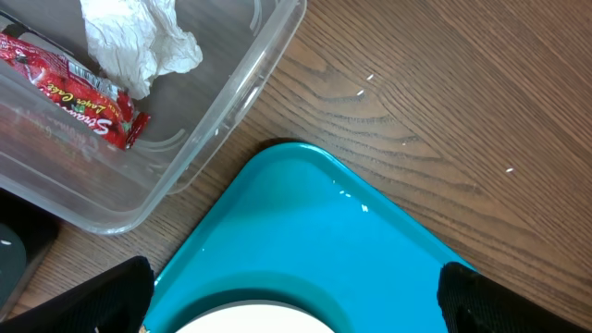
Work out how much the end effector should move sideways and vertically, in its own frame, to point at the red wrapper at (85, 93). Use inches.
Left 5.3 inches, then up 1.2 inches.
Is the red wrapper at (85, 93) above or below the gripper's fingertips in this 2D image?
Above.
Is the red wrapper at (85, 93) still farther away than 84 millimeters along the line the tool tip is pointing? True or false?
True.
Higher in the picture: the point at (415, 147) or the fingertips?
The point at (415, 147).
